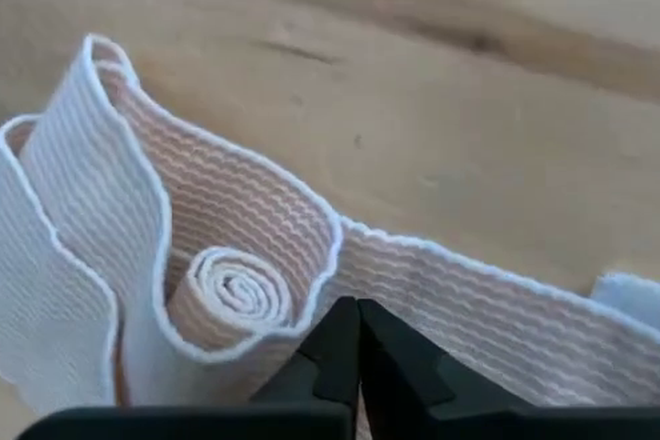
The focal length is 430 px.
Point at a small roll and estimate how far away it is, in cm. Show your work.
Pixel: (232, 302)
Endpoints: (169, 315), (281, 275)
Size in pixels = √((281 - 169)² + (315 - 275)²) = 119 px
Physical size ≈ 3.1 cm
Depth = focal length × physical size / size in pixels = 430 × 3.1 / 119 = 11.2 cm
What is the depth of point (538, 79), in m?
0.089
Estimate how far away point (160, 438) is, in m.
0.035
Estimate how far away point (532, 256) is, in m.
0.097
